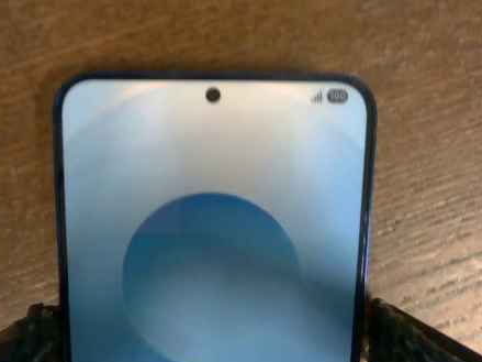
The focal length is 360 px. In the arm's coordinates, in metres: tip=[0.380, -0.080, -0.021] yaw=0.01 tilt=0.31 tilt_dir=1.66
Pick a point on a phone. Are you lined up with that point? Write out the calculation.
Phone: pixel (214, 242)
Going straight down, the gripper lands at: (216, 325)
Gap right in the image ≈ 0.000 m
Gap up in the image ≈ 0.025 m
Image right, in the arm's axes = (cos(yaw), sin(yaw)) = (cos(0.01), sin(0.01)) = (1.000, 0.010)
Image up, in the arm's axes = (-sin(yaw), cos(yaw)) = (-0.010, 1.000)
Move = gap right × image right + gap up × image up = 0.000 × (1.000, 0.010) + 0.025 × (-0.010, 1.000) = (0.000, 0.025) m
Target = tip + move = (0.380, -0.080) + (0.000, 0.025) = (0.380, -0.055) m
Length of the move = √(0.000² + 0.025²) = 0.025 m
Lined up (within 0.02 m)? 0.025 ≥ 0.02, so no
